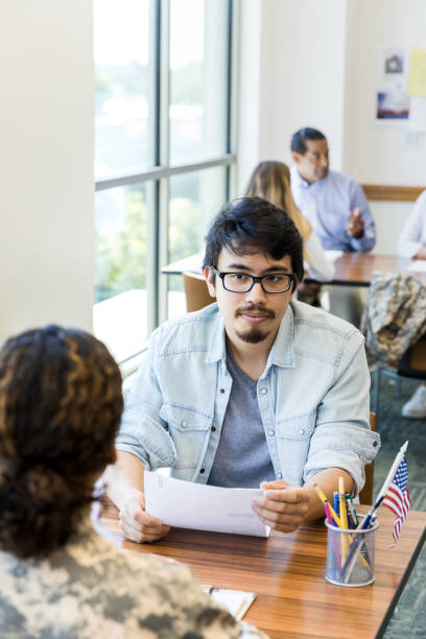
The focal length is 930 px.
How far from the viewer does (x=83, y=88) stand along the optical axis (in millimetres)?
3172

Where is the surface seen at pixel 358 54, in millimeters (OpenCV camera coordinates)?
(1005, -1826, 6383)

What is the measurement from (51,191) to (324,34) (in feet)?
11.6

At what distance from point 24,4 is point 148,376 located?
1436 mm

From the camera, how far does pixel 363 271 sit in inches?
169

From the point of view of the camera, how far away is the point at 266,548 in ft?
5.01

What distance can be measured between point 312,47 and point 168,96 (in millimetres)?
1696

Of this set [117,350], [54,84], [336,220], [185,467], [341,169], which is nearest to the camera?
[185,467]

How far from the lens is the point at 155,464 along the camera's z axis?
1.86m

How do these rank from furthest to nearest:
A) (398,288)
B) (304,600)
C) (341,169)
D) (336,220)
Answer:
(341,169), (336,220), (398,288), (304,600)

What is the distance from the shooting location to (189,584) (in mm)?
920

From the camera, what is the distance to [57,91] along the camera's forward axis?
3.02 metres

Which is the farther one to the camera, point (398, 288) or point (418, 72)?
point (418, 72)

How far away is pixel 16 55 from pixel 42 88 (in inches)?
7.1

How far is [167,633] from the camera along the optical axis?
0.90m

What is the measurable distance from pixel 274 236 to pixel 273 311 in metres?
0.15

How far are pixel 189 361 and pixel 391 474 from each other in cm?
59

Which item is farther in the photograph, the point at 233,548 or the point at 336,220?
the point at 336,220

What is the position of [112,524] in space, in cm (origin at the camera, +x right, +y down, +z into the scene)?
(-18, 36, 163)

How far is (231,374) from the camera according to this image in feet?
6.24

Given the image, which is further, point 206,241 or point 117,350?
point 117,350

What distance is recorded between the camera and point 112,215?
4223mm

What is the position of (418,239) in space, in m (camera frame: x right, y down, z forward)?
(1.09, -0.43, 4.93)
